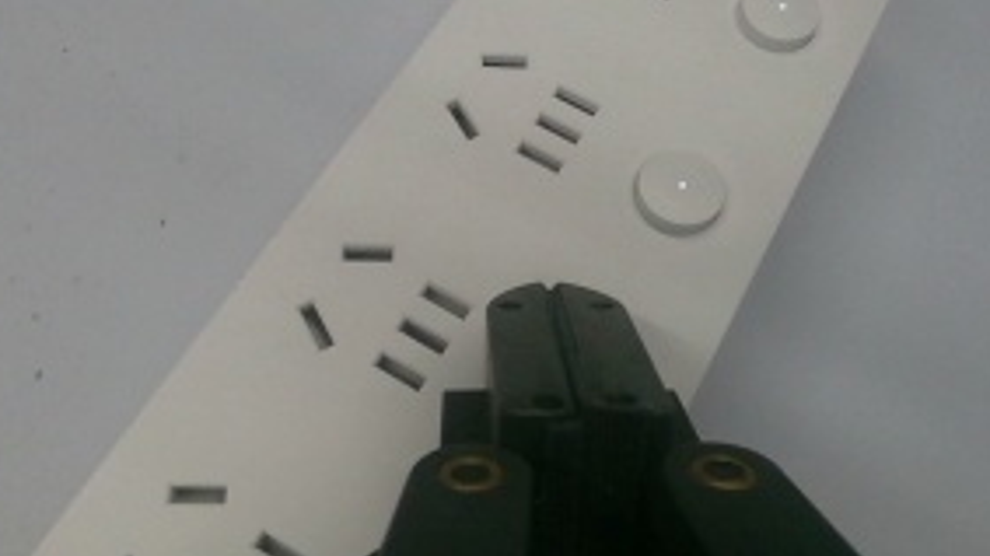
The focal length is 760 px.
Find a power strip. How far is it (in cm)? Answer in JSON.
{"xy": [425, 201], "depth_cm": 11.8}
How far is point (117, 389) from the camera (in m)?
0.137
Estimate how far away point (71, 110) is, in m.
0.157
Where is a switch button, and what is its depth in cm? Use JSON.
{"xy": [680, 194], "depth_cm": 11.9}
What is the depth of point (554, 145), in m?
0.123
